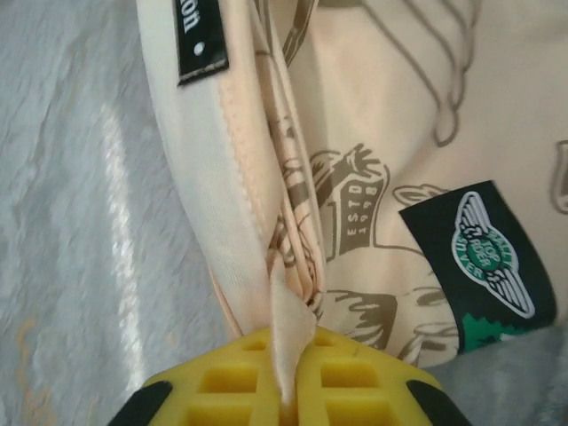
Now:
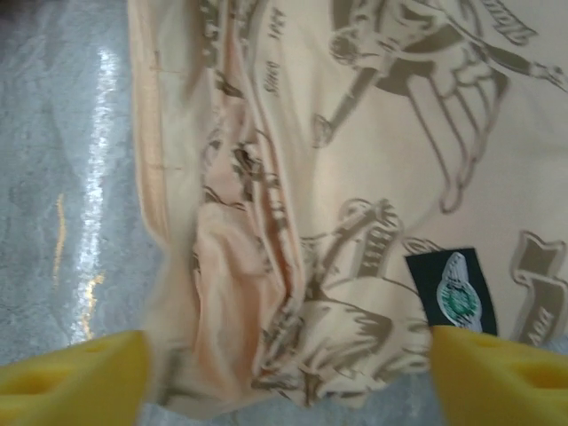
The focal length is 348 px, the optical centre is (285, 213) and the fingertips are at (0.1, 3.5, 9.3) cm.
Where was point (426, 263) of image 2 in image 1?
[429, 213]
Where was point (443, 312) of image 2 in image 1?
[464, 272]
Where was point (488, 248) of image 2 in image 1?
[511, 177]
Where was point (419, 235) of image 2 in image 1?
[413, 181]
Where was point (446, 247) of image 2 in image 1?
[453, 187]
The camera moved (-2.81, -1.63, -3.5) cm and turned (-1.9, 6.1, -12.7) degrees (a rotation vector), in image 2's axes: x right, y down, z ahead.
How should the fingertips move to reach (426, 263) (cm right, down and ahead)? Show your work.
Same point in image 1: (429, 213)
Lens distortion: small
With the camera's turn undone = (429, 213) rotated by (1.9, -6.1, 12.7) degrees = (385, 228)
Parallax in x = 385 − 426 = -41 px
Pixels from centre = 385 − 285 = 100 px
Depth = (focal length × move right − pixels from centre × move ahead) ÷ parallax = (348 × (-2.81) − 100 × (-3.5)) ÷ (-41) = (-977.88 − (-350)) ÷ (-41) = -627.88 ÷ (-41) = 15.3 cm
Right of the camera = (x − centre x) × depth ÷ focal length = (426 − 285) × 15.3 ÷ 348 = 6.2 cm
Down from the camera = (y − centre y) × depth ÷ focal length = (263 − 213) × 15.3 ÷ 348 = 2.2 cm
Offset = (right, down, depth) − fingertips = (6.2, 2.2, 15.3) − (0.1, 3.5, 9.3) = (6.1, -1.3, 6.0) cm
If I closed now, would that point be between the fingertips? no
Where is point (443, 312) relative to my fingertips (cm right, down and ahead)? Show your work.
Same point in image 1: (464, 272)
Lens distortion: small
With the camera's turn undone = (464, 272) rotated by (1.9, -6.1, 12.7) degrees = (404, 290)
Parallax in x = 404 − 443 = -39 px
Pixels from centre = 404 − 285 = 119 px
Depth = (focal length × move right − pixels from centre × move ahead) ÷ parallax = (348 × (-2.81) − 119 × (-3.5)) ÷ (-39) = (-977.88 − (-416.5)) ÷ (-39) = -561.38 ÷ (-39) = 14.4 cm
Right of the camera = (x − centre x) × depth ÷ focal length = (443 − 285) × 14.4 ÷ 348 = 6.5 cm
Down from the camera = (y − centre y) × depth ÷ focal length = (312 − 213) × 14.4 ÷ 348 = 4.1 cm
Offset = (right, down, depth) − fingertips = (6.5, 4.1, 14.4) − (0.1, 3.5, 9.3) = (6.4, 0.6, 5.1) cm
If I closed now, would that point be between the fingertips? no
